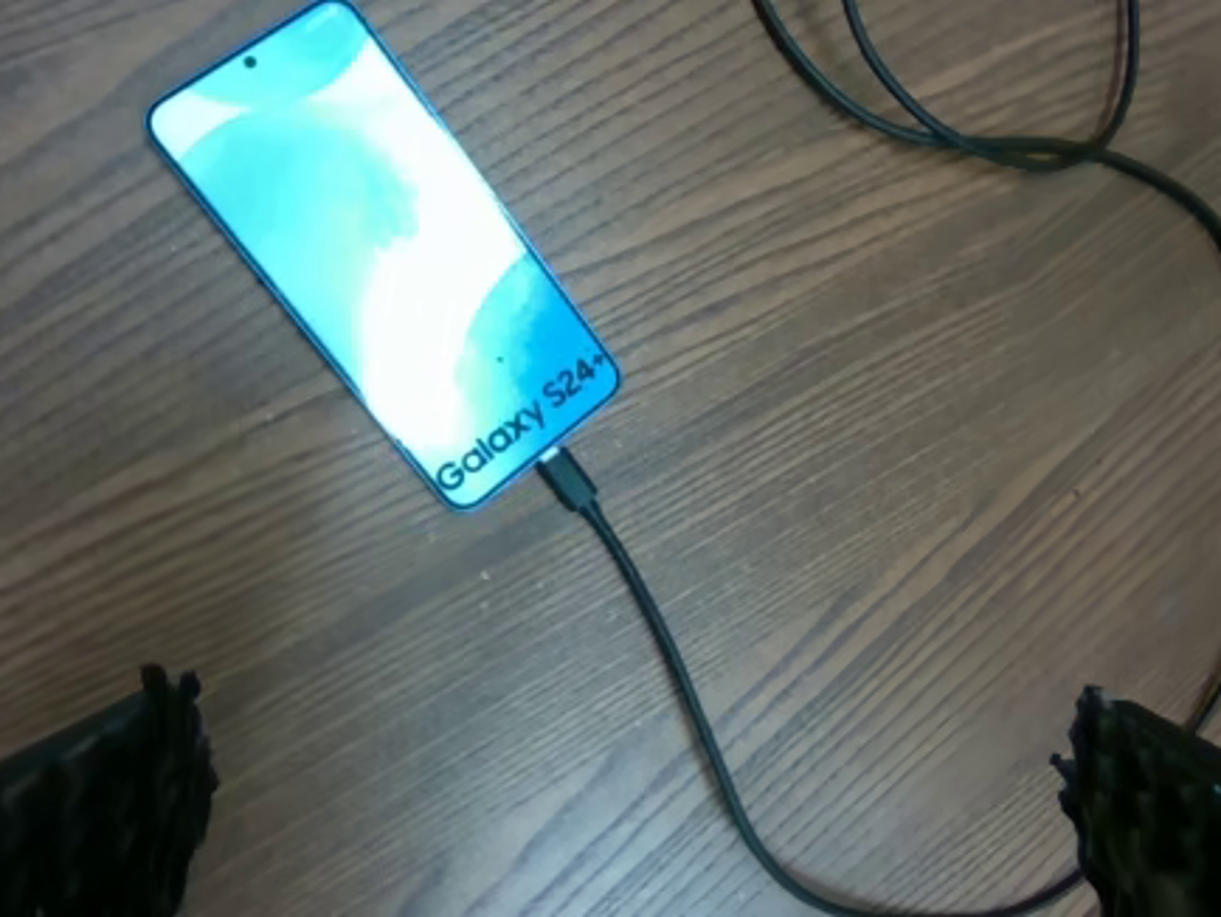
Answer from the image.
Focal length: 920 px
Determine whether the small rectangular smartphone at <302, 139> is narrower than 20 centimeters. yes
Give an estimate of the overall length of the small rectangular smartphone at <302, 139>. about 15.6 centimeters
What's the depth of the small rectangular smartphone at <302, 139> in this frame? about 28.2 centimeters
